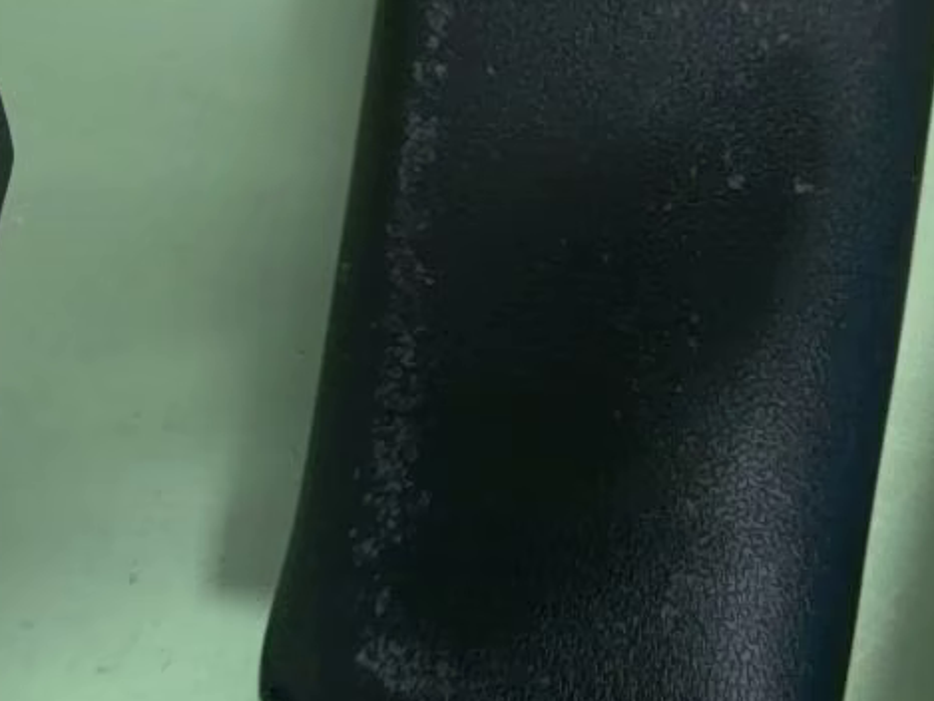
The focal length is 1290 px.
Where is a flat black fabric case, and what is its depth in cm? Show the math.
Position in the image: (642, 138)
Endpoints: (368, 82), (922, 160)
Apparent size = sqrt((922 - 368)**2 + (160 - 82)**2) = 559 px
Physical size ~ 6.7 cm
Depth = focal length * physical size / apparent size = 1290 * 6.7 / 559 = 15.5 cm
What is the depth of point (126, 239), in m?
0.185
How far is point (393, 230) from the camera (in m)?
0.151
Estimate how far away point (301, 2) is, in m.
0.187
